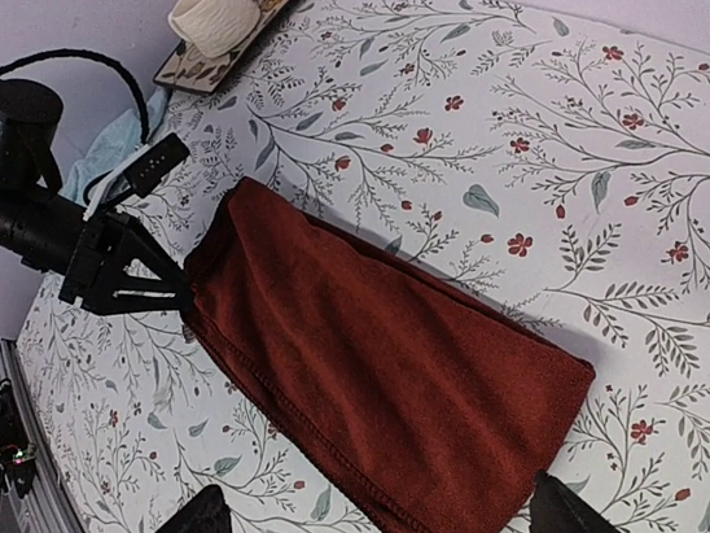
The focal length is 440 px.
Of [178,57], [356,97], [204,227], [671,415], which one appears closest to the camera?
[671,415]

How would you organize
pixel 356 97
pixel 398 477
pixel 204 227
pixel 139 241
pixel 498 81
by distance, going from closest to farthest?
pixel 398 477, pixel 139 241, pixel 498 81, pixel 356 97, pixel 204 227

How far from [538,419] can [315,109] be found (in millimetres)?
344

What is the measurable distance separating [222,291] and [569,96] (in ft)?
1.076

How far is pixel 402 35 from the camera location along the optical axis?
40.8 cm

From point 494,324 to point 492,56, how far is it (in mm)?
242

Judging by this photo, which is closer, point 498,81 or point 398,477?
point 398,477

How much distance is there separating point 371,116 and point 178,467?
1.175 feet

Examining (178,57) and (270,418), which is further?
(178,57)

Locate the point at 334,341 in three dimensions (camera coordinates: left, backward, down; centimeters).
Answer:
(1.4, -30.2, 5.2)

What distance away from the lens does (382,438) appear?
0.262 m

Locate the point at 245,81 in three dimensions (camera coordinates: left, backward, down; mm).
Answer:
(137, -506, -230)

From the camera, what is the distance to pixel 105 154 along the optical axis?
55.8cm

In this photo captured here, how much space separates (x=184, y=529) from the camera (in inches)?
2.78

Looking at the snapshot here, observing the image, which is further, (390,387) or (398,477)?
(390,387)

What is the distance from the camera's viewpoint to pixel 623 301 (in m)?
0.234

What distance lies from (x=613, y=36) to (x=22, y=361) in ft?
2.865

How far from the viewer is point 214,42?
0.518 metres

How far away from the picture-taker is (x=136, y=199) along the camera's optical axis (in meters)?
0.526

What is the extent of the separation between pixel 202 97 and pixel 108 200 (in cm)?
29.7

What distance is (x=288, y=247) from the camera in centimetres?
34.8

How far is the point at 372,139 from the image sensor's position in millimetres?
371

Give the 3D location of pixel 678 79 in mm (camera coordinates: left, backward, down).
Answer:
(-250, -259, -149)
